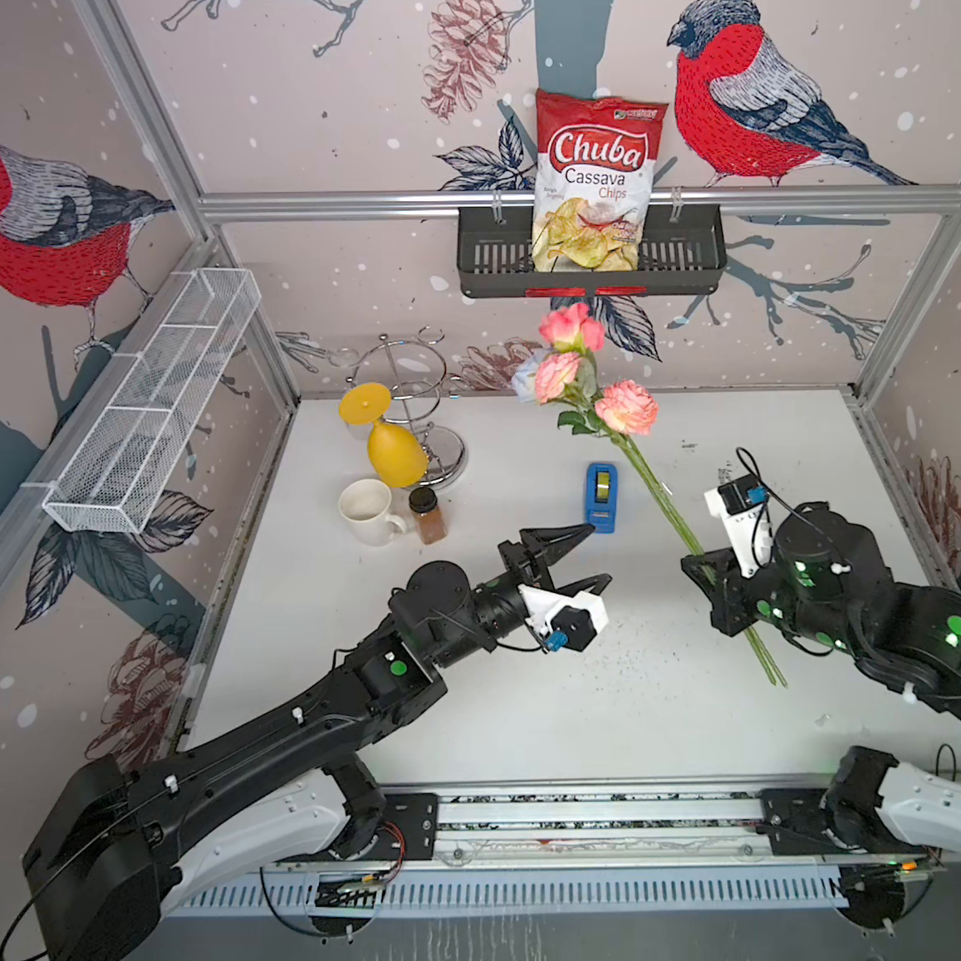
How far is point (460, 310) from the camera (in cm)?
113.6
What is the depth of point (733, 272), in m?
1.081
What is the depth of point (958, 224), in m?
0.971
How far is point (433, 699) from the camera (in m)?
0.582
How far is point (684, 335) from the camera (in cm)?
119.3
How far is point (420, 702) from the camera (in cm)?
56.1
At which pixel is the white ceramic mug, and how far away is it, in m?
(365, 504), 0.991 m
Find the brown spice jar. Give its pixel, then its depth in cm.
(423, 501), 94.8 cm
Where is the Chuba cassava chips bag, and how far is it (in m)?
(592, 193), 0.863 m
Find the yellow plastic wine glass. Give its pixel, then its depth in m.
(395, 456), 0.921 m
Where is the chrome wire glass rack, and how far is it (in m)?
(411, 365), 1.225 m
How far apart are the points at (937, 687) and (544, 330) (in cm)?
56.5
